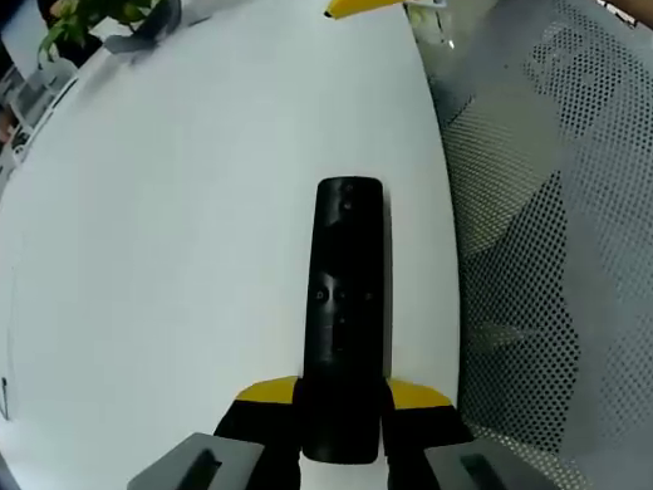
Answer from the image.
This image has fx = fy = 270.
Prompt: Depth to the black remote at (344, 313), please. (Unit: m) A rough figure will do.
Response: Depth: 0.11 metres.

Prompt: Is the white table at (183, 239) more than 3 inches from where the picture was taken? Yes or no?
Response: yes

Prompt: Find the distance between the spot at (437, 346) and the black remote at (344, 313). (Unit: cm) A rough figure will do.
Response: About 6 centimetres apart.

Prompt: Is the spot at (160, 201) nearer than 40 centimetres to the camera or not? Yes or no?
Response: yes

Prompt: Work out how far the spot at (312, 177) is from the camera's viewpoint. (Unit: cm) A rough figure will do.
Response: 17 centimetres or so.

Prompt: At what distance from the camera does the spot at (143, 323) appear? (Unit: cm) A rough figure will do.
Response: It's roughly 14 centimetres from the lens.

